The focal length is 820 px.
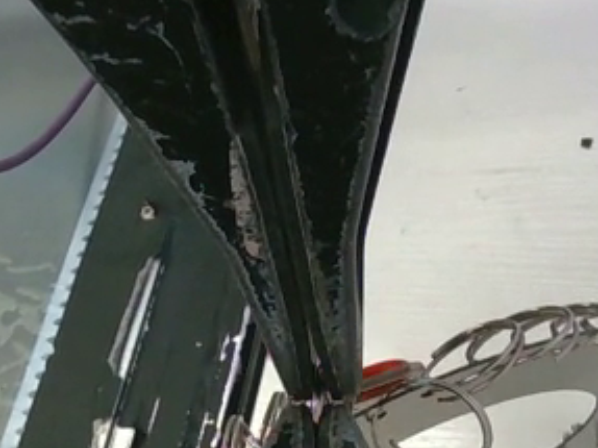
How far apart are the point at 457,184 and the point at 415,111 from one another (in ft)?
0.188

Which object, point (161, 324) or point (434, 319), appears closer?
point (434, 319)

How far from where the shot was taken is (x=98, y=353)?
43.7 cm

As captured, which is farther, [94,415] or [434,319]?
[94,415]

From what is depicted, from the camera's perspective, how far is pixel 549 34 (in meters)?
0.457

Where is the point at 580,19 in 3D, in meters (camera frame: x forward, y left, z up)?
(0.455, -0.154, 0.111)

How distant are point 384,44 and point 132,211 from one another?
40.5cm

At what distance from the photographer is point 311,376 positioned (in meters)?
0.138

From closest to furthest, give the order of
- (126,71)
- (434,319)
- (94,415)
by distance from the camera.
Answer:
(126,71) < (434,319) < (94,415)

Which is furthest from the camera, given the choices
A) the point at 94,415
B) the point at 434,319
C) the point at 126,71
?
the point at 94,415

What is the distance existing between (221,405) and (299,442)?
28.7 cm

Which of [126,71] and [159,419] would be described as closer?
[126,71]

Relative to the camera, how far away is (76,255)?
48.2cm

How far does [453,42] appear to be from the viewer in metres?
0.478

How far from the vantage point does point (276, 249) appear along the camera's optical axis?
0.119 m

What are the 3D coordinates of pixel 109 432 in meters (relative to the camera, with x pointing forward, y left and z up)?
(0.407, 0.096, -0.106)

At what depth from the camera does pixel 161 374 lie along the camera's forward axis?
1.366 feet

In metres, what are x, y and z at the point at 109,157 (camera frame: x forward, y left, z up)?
(0.517, 0.117, 0.040)

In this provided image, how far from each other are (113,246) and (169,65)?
0.390 metres

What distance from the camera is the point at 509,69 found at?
0.452 meters

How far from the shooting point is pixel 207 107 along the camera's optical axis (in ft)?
0.333

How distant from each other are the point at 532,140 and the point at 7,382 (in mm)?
311
